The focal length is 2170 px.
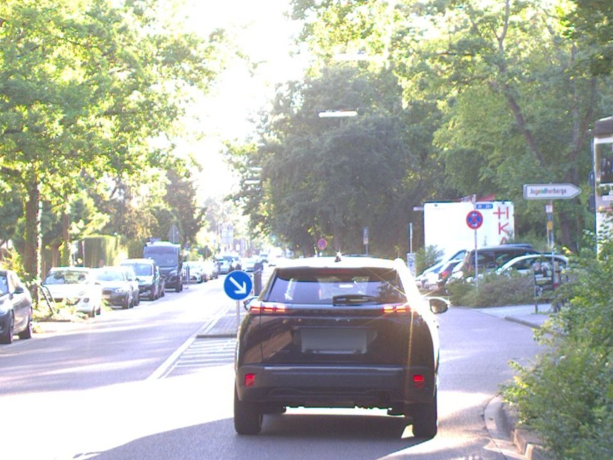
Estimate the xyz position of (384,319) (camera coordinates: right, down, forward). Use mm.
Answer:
(642, 731, 17817)

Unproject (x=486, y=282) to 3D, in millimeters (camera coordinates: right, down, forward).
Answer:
(5608, 1618, 67530)

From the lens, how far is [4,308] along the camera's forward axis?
42837mm

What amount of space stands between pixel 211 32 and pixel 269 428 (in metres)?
39.2

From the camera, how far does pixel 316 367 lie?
58.1ft

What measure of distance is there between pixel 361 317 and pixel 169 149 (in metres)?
46.8

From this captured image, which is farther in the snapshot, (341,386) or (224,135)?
(224,135)

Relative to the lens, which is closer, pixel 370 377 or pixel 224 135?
pixel 370 377

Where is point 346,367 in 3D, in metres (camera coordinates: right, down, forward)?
(0.32, 1.11, 17.71)

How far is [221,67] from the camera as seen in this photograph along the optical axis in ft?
187

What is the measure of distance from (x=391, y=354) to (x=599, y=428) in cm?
335

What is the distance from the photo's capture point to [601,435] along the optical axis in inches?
573

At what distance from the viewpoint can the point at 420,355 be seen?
17779 millimetres

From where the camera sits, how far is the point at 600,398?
48.5ft

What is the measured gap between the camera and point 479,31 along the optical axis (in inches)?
3147

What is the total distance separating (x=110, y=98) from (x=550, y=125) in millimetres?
22494

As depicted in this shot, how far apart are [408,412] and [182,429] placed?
2.04 m

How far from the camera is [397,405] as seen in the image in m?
18.5

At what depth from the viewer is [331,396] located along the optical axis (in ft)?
58.3

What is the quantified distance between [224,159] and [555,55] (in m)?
11.5
